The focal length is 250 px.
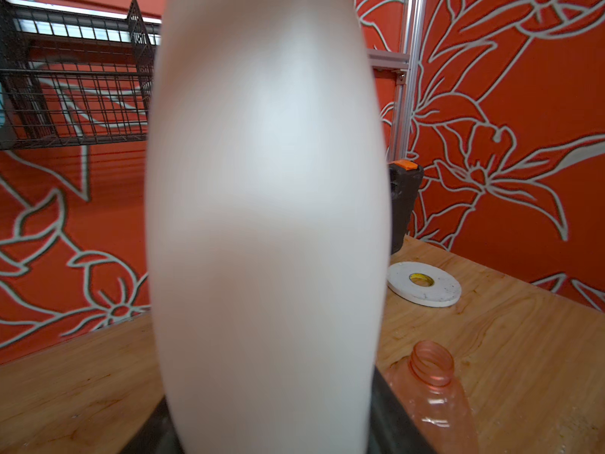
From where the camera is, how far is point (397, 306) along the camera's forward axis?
42.8 cm

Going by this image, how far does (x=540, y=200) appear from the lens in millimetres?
516

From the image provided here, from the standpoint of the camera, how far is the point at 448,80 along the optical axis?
0.593 metres

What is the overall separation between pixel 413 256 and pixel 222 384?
584mm

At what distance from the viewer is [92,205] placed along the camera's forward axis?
14.00 inches

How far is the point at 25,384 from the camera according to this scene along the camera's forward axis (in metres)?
0.296

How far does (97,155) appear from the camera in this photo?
34.3 centimetres

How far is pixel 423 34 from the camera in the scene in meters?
0.608

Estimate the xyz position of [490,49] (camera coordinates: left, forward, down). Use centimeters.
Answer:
(-37.2, 52.0, -33.0)

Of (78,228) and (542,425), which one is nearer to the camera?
(542,425)

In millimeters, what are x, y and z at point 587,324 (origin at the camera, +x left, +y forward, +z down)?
(-409, 398, 131)

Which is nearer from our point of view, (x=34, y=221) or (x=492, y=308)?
(x=34, y=221)

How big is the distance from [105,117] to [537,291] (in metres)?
0.721

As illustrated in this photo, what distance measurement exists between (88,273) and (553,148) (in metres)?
0.816

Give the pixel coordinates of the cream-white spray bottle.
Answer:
[268,235]

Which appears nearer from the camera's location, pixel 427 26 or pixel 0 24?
pixel 0 24

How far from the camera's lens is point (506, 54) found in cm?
50.2

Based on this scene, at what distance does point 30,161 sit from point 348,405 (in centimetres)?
45.2
